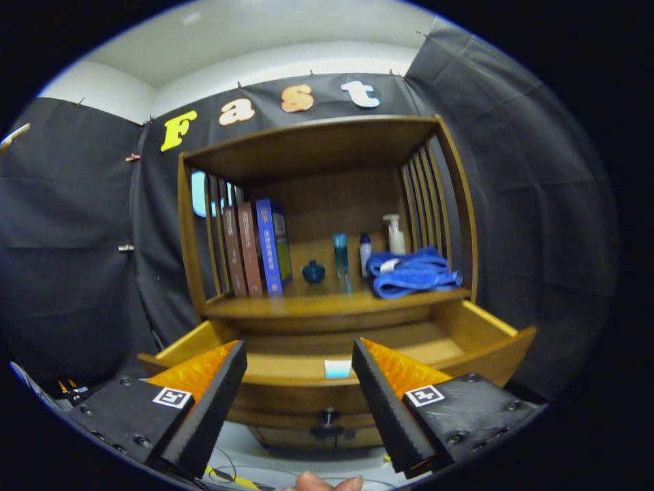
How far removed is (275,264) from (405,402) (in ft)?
1.684

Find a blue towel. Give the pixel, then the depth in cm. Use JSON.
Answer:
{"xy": [413, 273], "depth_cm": 40.1}

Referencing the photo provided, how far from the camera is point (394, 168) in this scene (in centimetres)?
66.3

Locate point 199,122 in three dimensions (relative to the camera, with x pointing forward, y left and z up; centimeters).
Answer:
(103.9, 76.8, 92.0)

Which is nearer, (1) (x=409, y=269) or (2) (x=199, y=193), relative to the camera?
(1) (x=409, y=269)

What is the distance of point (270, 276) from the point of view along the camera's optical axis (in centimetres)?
55.2

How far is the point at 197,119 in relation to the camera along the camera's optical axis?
1041 millimetres

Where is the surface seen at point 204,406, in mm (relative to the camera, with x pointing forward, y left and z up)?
(53, 45, -71)

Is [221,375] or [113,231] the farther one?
[113,231]

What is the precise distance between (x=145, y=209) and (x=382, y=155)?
1324 millimetres

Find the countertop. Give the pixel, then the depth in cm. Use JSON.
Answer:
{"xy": [330, 305], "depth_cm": 40.4}

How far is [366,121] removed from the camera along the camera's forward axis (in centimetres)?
33.7

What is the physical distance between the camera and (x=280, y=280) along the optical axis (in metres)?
0.552

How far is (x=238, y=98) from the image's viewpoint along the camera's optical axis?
105.1 centimetres

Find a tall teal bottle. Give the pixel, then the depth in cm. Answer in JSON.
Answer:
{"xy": [340, 260], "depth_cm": 60.9}

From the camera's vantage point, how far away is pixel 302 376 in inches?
12.55

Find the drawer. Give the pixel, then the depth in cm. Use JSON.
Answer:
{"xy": [476, 341], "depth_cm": 27.6}

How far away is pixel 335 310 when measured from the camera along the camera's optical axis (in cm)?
36.7

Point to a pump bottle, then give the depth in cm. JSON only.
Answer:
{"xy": [396, 235], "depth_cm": 59.7}

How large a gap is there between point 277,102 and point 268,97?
3.78 inches

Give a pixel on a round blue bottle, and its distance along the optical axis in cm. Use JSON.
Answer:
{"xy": [313, 271], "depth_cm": 59.2}

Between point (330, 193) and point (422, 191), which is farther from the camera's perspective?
point (330, 193)

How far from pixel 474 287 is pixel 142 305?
1.523 meters
